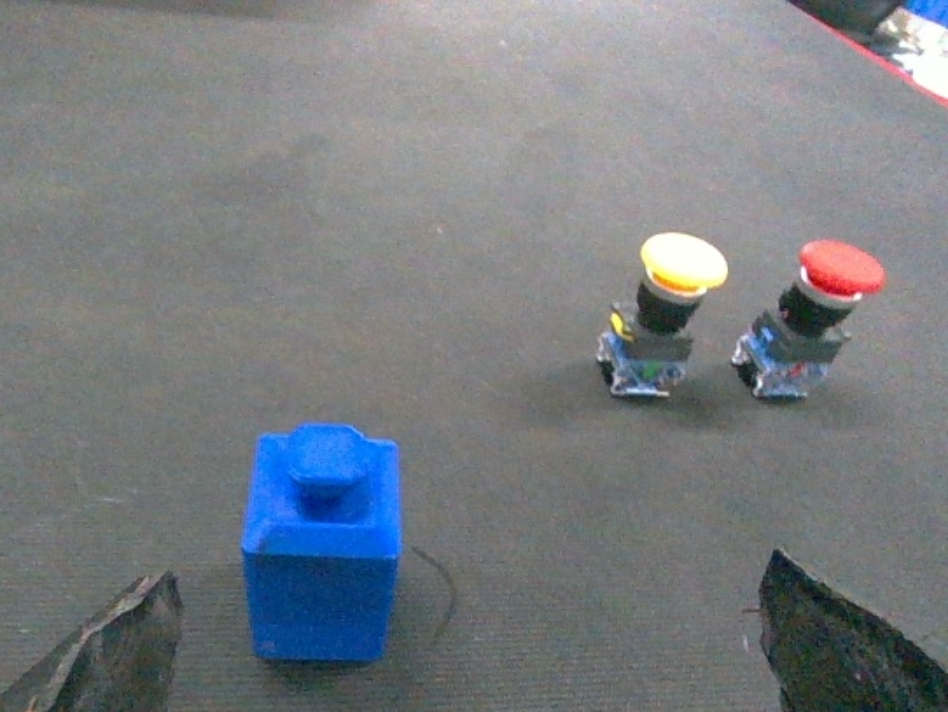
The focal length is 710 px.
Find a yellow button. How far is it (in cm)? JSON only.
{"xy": [686, 263], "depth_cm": 31.7}
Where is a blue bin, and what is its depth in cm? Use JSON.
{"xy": [324, 541], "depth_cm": 20.0}
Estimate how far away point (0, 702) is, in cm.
7.4
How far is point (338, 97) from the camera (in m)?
0.624
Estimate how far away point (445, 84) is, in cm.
67.4
